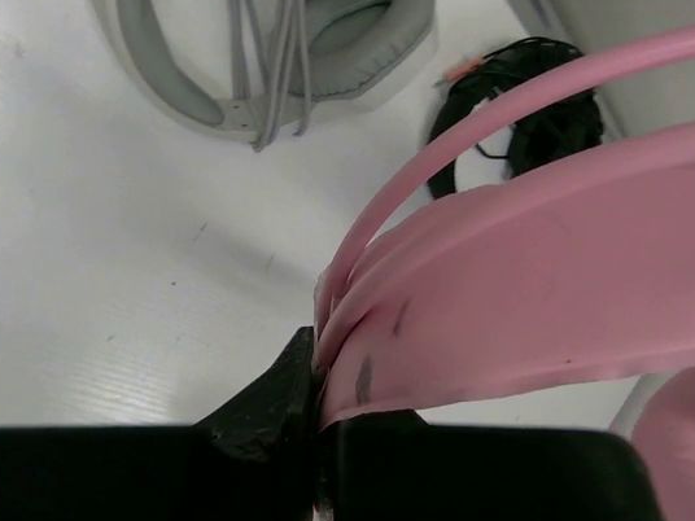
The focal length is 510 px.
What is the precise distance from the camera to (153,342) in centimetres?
39.4

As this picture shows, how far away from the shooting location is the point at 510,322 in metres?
0.081

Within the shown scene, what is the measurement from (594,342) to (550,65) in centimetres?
42.6

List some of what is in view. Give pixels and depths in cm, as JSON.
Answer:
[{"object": "pink headband", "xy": [549, 292], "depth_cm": 8.1}]

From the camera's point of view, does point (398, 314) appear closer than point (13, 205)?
Yes

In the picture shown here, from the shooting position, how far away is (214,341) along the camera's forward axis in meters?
0.421

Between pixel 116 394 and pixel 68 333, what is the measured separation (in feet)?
0.208

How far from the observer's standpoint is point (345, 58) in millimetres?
311

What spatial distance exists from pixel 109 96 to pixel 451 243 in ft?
1.020

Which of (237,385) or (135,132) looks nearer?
(135,132)

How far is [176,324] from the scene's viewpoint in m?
0.400

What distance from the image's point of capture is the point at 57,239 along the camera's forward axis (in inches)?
13.34

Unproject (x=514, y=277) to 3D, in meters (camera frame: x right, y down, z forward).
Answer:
(0.028, 0.003, 0.084)

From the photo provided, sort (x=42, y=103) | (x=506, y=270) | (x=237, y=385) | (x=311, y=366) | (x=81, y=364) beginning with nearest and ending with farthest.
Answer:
(x=506, y=270)
(x=311, y=366)
(x=42, y=103)
(x=81, y=364)
(x=237, y=385)

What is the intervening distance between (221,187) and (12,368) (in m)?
0.192

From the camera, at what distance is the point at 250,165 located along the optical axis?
0.393 m

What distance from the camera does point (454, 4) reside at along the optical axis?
44.3cm

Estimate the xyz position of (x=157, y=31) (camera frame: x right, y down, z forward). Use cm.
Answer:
(-10.8, -13.0, 29.6)
